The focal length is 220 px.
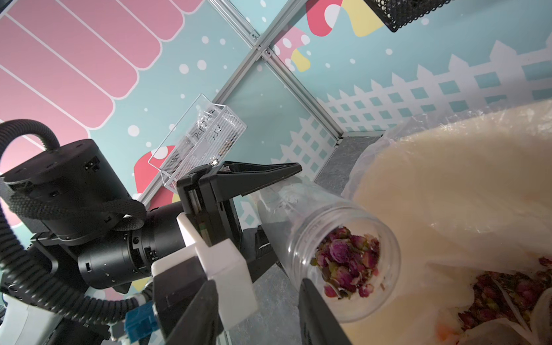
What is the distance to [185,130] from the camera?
0.675 meters

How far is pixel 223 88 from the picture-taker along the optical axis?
0.693 meters

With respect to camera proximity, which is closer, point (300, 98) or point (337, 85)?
point (337, 85)

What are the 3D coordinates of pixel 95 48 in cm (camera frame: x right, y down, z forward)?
(-49.3, -31.5, 56.6)

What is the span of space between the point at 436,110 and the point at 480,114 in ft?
1.384

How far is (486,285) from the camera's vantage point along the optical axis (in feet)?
1.005

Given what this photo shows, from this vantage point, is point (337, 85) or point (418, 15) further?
point (337, 85)

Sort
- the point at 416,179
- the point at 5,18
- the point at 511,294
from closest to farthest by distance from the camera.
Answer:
the point at 416,179, the point at 511,294, the point at 5,18

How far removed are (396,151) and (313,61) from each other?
52.3 centimetres

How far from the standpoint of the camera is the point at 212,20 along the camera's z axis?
0.675 meters

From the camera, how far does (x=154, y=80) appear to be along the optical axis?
630 mm

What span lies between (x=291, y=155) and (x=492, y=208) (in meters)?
0.642

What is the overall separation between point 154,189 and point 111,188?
0.529 meters

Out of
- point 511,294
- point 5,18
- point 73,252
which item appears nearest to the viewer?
point 73,252

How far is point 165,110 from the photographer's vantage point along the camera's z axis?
651 mm

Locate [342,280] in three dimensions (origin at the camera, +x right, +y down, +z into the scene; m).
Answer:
(0.035, 0.054, 0.123)

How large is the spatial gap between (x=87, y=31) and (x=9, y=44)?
0.175 m

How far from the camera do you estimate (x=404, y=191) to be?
0.233 m

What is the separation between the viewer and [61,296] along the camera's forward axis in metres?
0.102

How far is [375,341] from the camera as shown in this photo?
0.586 feet

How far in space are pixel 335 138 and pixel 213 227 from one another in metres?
0.797

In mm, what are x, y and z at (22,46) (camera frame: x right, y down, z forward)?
(-638, -295, 506)
